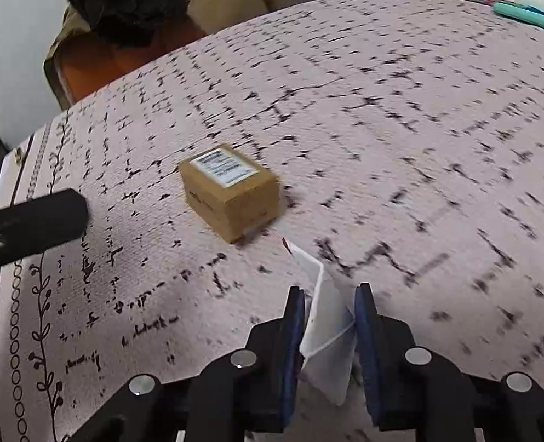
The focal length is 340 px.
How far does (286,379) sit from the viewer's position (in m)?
0.073

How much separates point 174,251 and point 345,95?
0.159m

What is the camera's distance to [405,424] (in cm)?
6.1

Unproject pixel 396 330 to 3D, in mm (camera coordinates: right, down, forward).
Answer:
(34, 31, 87)

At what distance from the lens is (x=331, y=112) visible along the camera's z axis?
21.8cm

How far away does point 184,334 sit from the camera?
0.145 m

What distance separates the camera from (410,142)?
0.185 meters

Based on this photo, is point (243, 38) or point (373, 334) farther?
point (243, 38)

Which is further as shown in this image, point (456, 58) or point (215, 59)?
point (215, 59)

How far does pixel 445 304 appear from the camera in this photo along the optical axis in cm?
12.3

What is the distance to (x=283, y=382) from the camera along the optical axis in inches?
2.86

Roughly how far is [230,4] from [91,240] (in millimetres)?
504

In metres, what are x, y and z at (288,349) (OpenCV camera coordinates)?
(0.003, 0.033, 0.083)

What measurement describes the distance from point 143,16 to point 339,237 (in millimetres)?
625

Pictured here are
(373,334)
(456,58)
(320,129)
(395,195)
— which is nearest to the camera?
(373,334)

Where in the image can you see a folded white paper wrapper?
(327, 326)

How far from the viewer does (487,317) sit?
113mm

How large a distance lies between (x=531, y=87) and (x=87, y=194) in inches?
14.16
